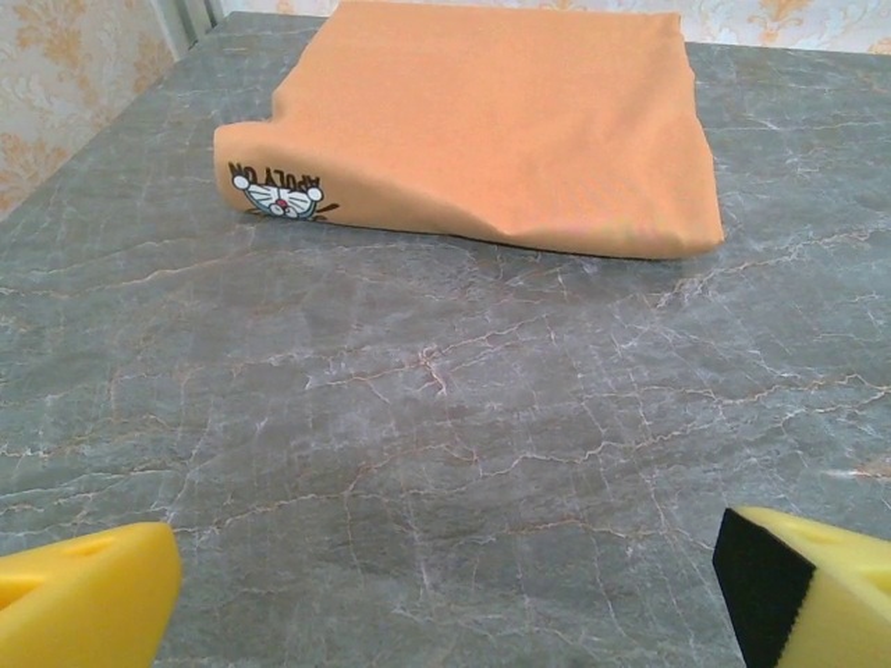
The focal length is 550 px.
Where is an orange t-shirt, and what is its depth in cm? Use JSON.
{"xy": [487, 125], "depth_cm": 25.1}
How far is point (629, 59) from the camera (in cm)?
28.7
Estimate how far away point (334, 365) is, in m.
0.20
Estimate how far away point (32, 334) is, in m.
0.22
